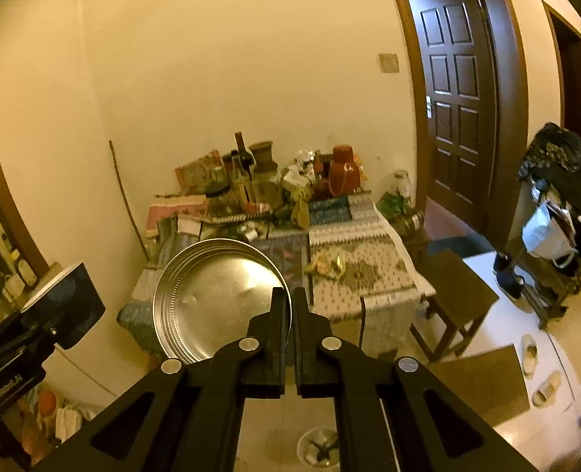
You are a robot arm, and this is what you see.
In this image, the depth of the round metal plate at (215,306) is roughly 12.8 cm.
By my estimate, the red flask at (342,171) is 73.4 cm from the camera.
The table at (354,259) has a depth from the camera of 58.0 cm.
Relative to the camera, the spot at (386,89) sits at a depth of 86.6 cm.
